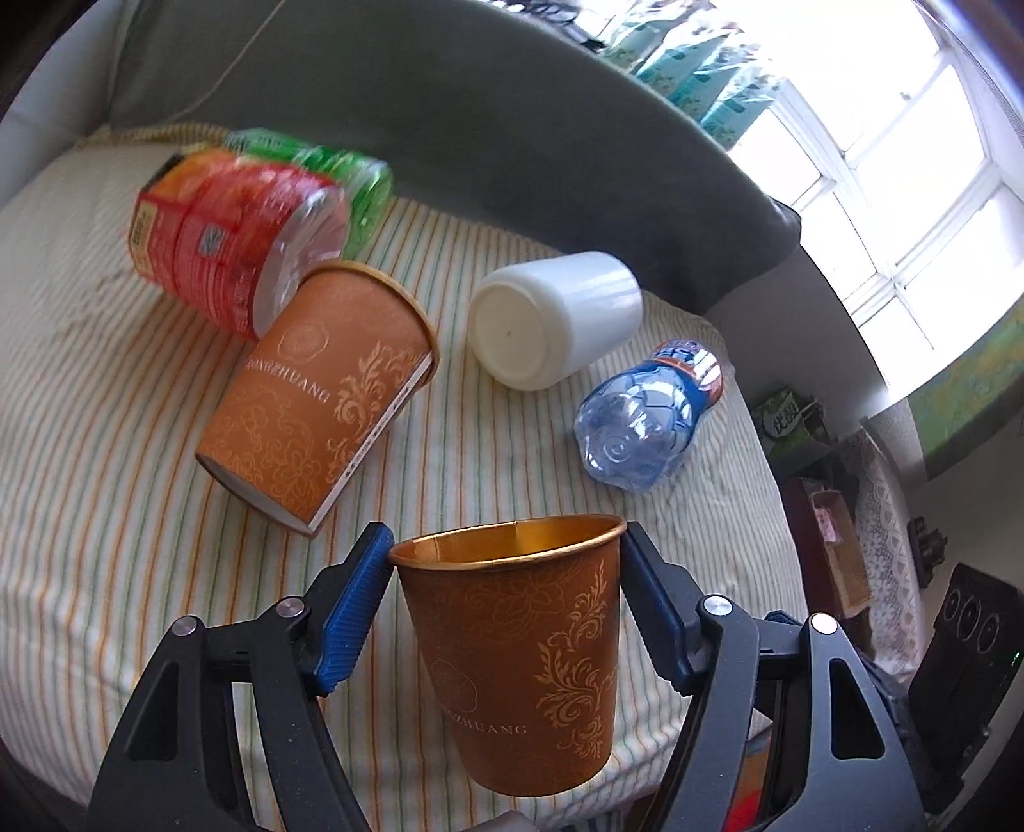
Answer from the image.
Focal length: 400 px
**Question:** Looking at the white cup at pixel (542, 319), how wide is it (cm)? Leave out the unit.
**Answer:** 6.3

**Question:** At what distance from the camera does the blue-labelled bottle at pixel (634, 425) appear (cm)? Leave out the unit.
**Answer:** 19.0

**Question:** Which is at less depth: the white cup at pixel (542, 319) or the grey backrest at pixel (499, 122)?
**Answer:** white cup

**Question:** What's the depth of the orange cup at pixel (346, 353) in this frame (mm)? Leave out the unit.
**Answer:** 118

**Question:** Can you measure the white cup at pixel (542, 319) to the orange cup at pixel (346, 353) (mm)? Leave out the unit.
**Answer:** 100

